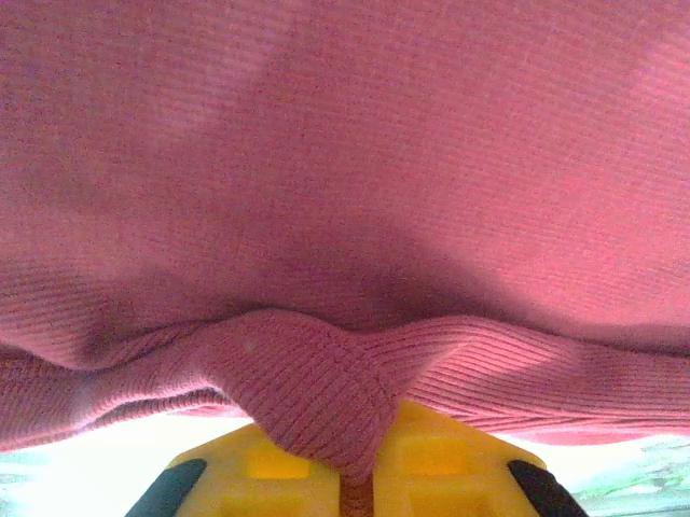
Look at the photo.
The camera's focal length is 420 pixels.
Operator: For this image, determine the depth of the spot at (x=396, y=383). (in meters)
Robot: 0.086
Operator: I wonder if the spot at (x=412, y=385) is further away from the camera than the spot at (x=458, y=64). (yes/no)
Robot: Yes.
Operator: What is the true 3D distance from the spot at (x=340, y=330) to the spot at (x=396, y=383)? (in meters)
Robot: 0.016
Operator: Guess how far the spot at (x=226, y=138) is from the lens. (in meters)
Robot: 0.074
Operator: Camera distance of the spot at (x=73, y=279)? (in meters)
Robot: 0.086
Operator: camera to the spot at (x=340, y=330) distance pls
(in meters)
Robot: 0.087
